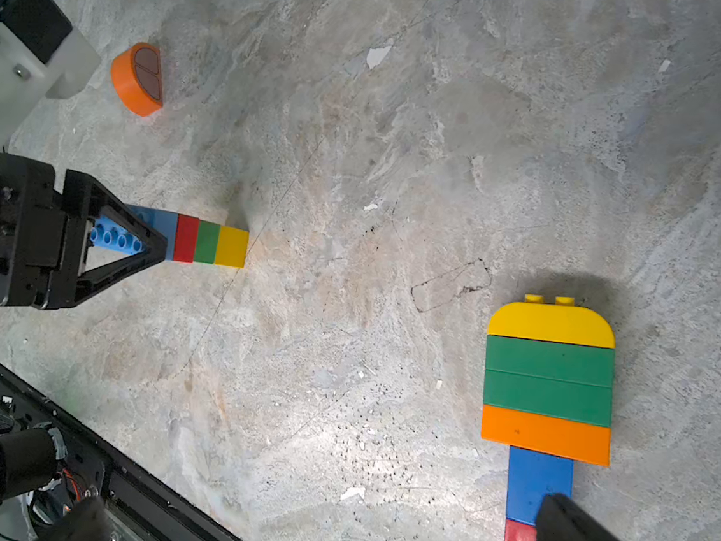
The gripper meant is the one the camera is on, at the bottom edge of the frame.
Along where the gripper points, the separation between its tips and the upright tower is 264 mm.
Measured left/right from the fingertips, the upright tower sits 84 mm left.
